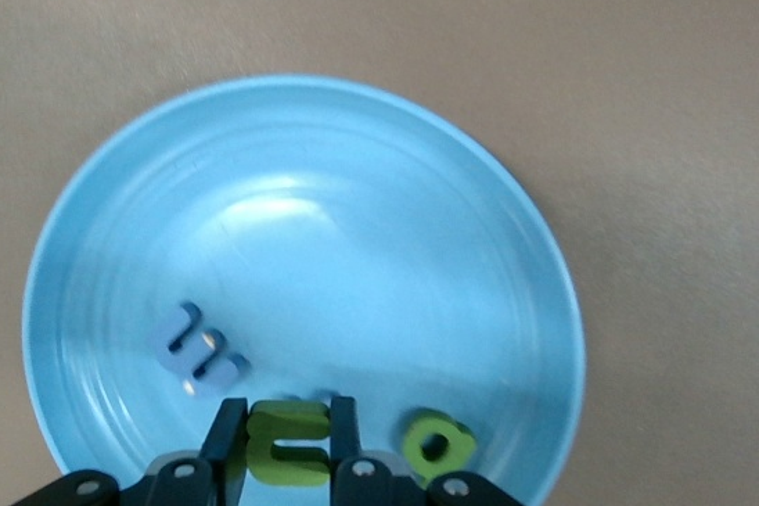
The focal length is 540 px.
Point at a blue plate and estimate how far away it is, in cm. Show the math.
Pixel: (363, 253)
Opposite edges: (30, 269), (575, 301)
Apparent size = √((575 - 30)² + (301 - 269)²) = 546 px
True size ≈ 18.8 cm
Depth = focal length · true size / apparent size = 540 · 18.8 / 546 = 18.6 cm
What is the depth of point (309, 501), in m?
0.216
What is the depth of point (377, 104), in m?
0.170
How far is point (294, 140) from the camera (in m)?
0.187
